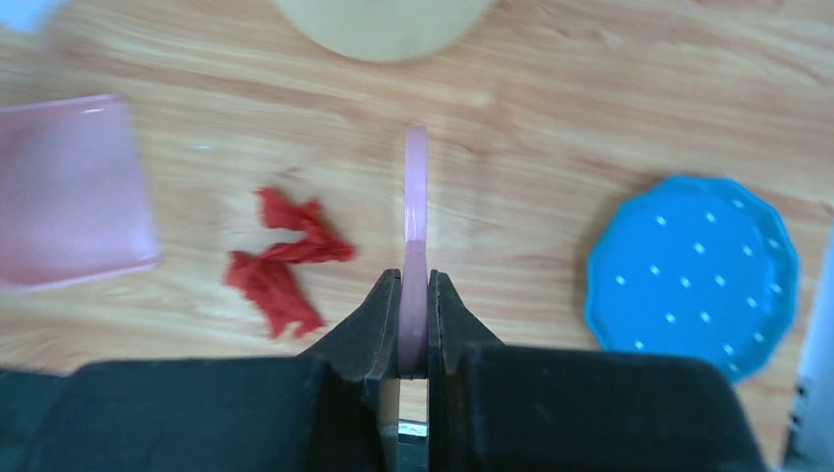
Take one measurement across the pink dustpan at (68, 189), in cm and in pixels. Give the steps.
Physical size ≈ 14.9 cm
Edges: (57, 102), (81, 281)
Size in pixels = √((81 - 57)² + (281 - 102)²) = 181 px
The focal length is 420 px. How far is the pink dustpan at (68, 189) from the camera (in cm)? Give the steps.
Distance from the camera = focal length × physical size / size in pixels = 420 × 14.9 / 181 = 34.6 cm
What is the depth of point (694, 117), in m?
0.377
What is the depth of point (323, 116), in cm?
35.6
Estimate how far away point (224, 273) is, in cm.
36.0
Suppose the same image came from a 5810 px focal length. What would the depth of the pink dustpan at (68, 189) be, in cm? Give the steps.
Distance from the camera = focal length × physical size / size in pixels = 5810 × 14.9 / 181 = 478.3 cm
